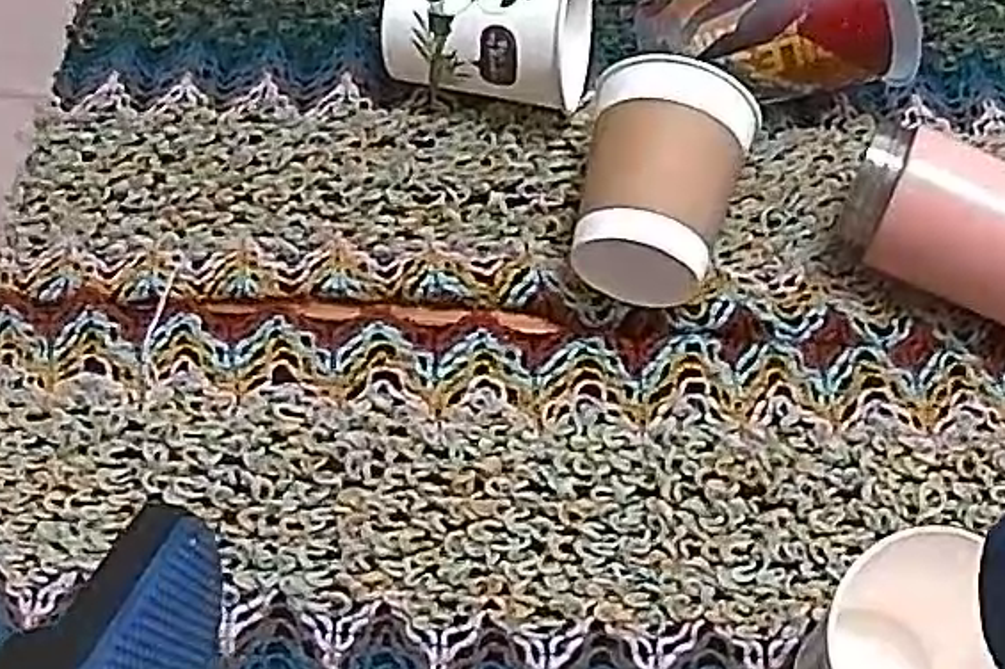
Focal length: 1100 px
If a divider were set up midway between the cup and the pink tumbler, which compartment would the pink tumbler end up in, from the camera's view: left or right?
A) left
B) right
B

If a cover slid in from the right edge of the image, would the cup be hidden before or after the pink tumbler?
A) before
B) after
B

